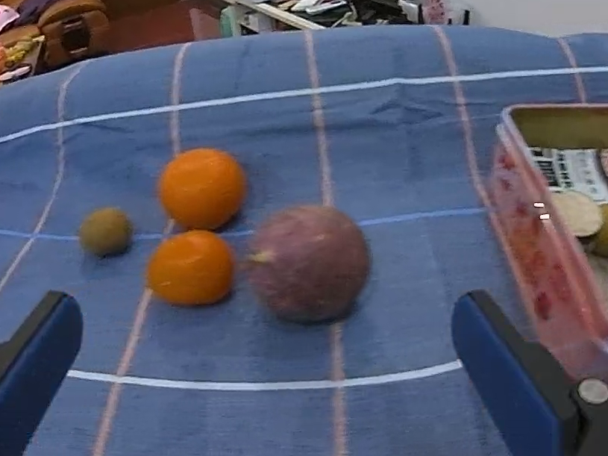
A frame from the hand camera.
Stitching this image onto the right end of a panorama, would the small orange @ column 188, row 270 sit nearer the stitch line than the far edge?
A: yes
B: no
-> A
If the picture were mirrored vertically, on which side of the purple-brown fruit @ column 308, row 254 would the small orange @ column 188, row 270 show up, right or left?
A: left
B: right
-> A
